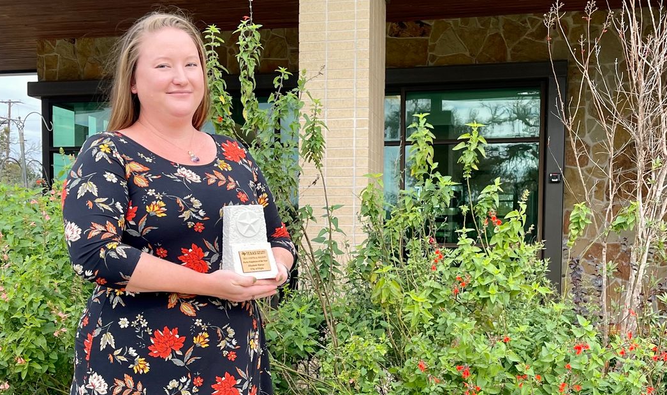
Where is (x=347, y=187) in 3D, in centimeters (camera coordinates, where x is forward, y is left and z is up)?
(495, -11, 8)

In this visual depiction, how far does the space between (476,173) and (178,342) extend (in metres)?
6.51

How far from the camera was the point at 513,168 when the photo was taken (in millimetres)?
7422

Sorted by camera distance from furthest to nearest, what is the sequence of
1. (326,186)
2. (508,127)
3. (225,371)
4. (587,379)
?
(508,127) > (326,186) > (587,379) > (225,371)

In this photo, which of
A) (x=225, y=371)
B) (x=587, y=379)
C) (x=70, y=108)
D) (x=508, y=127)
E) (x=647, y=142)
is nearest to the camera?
(x=225, y=371)

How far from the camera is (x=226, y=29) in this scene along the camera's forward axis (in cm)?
817

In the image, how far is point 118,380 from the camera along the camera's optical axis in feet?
4.90

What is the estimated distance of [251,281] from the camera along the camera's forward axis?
145 centimetres

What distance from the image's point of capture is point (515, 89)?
742 cm

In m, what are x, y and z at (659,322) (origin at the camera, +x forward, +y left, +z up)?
(2.74, -1.48, -0.57)

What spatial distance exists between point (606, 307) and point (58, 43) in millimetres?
8459

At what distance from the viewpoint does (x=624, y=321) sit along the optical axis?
9.06ft

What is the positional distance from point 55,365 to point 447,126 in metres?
5.92

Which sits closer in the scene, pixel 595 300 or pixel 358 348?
pixel 358 348

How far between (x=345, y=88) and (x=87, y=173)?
368 cm

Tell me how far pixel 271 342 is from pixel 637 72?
7.94 feet

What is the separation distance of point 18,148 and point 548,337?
7.84 m

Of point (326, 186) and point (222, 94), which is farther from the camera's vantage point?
point (326, 186)

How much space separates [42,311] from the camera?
2.47m

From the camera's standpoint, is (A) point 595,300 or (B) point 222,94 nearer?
(B) point 222,94

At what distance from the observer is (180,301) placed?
5.02ft

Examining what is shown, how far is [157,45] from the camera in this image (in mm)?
1558

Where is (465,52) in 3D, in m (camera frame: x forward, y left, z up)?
(7.44, -1.64, 1.80)
